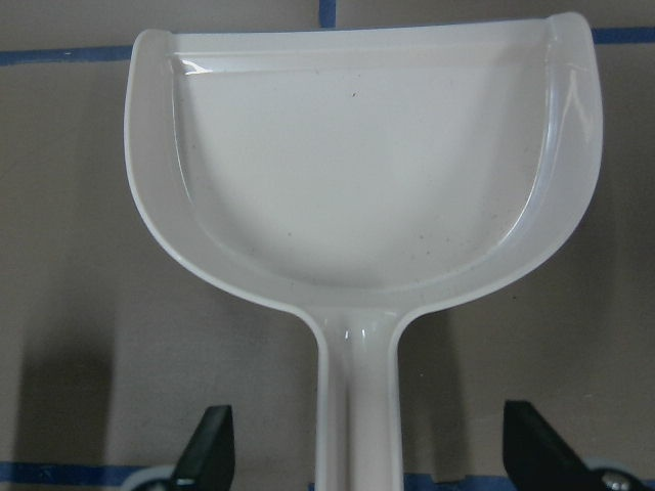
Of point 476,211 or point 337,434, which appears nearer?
point 337,434

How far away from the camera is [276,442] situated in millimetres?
224

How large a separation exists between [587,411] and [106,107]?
0.953ft

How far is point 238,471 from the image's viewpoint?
0.223m

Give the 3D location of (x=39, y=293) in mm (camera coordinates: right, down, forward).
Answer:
(-153, 26, 245)

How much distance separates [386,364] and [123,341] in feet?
0.439

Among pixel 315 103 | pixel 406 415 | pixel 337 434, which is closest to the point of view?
pixel 337 434

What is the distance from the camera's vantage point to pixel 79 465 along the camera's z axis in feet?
0.747

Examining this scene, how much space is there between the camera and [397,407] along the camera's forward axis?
0.660 feet

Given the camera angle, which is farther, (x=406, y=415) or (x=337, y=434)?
(x=406, y=415)

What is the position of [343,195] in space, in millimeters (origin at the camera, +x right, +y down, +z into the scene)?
(5, -24, 240)

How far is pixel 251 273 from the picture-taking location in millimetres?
235

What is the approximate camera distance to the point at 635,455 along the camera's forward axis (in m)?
0.215

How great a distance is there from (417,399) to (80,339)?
17.0 centimetres

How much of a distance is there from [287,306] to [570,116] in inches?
6.37

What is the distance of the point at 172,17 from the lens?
263 mm

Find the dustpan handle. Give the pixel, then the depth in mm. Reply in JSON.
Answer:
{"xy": [353, 409], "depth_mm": 193}

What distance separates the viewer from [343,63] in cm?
24.7
